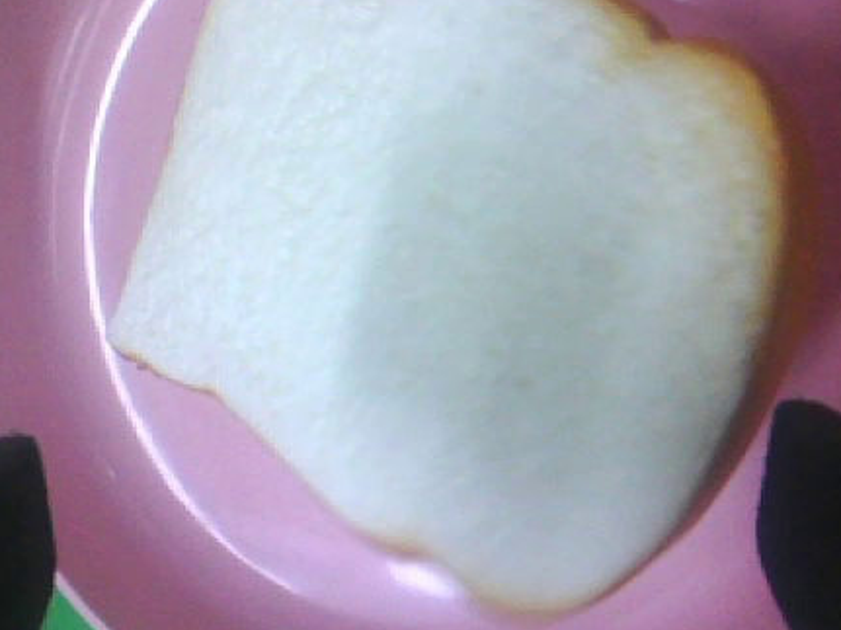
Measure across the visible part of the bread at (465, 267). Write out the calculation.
Physical span ≈ 12.1 cm
Opposite edges: (164, 167), (753, 363)
Apparent span = √((753 − 164)² + (363 − 167)²) = 621 px
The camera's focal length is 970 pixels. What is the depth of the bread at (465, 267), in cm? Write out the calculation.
Depth = focal length × physical span / apparent span = 970 × 12.1 / 621 = 18.9 cm
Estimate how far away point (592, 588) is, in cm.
17.9
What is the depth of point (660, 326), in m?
0.165
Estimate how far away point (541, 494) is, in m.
0.177
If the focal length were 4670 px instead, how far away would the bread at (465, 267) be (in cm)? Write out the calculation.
Depth = focal length × physical span / apparent span = 4670 × 12.1 / 621 = 91.0 cm
